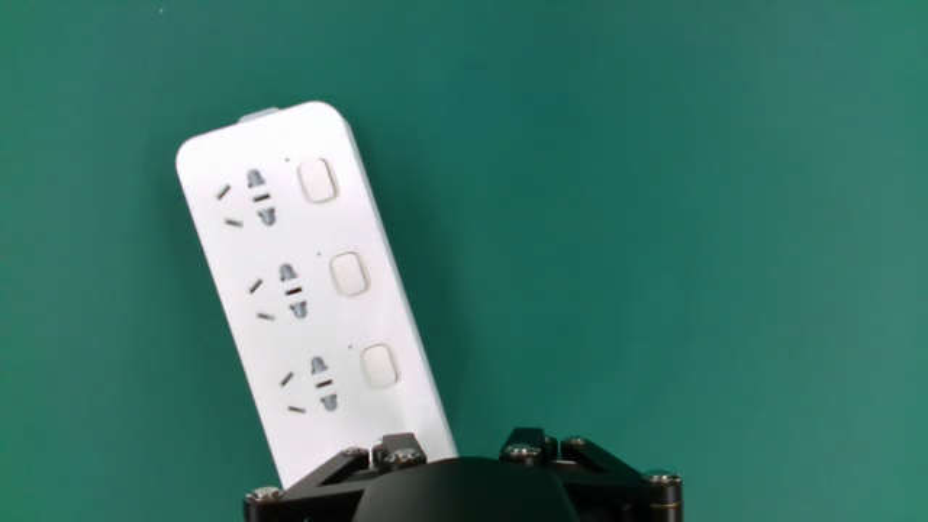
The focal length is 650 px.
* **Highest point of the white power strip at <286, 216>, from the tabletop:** 0.031m
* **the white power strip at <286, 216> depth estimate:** 0.281m
